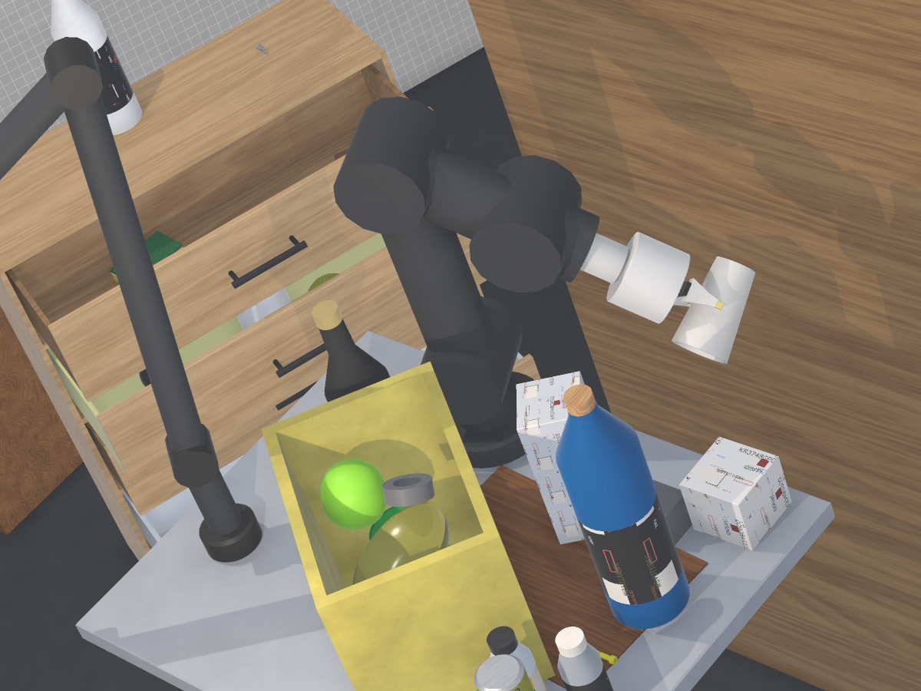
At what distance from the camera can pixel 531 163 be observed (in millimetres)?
2949

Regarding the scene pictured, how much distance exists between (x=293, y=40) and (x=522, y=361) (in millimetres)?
614

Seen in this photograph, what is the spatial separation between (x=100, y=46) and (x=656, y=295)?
1.414m

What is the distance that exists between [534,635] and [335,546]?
0.337m

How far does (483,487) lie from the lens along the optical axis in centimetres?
313.9

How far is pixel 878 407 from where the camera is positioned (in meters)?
3.416

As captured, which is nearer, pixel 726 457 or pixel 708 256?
pixel 726 457

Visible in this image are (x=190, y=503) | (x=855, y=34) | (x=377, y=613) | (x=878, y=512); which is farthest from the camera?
(x=190, y=503)

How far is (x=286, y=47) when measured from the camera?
13.776 feet

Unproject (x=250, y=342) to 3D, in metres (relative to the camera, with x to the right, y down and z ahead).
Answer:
(-0.309, -0.004, 3.998)

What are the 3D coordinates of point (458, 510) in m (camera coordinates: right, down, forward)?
(-0.002, 0.189, 3.108)

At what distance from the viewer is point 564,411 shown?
291.6 cm

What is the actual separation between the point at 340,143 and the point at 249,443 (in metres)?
0.491

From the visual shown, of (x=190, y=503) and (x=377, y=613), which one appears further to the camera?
(x=190, y=503)

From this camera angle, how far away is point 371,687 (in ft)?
9.308

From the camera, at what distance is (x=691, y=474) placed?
2955mm

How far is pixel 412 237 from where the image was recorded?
296.3 centimetres

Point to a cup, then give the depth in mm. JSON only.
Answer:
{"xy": [714, 322], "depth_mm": 2951}
